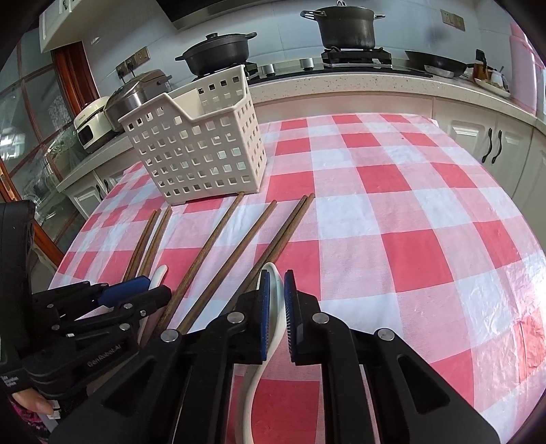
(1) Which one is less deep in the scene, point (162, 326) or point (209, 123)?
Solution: Point (162, 326) is the nearer one.
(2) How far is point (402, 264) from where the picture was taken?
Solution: Close to 143 mm.
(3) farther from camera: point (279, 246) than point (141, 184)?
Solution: no
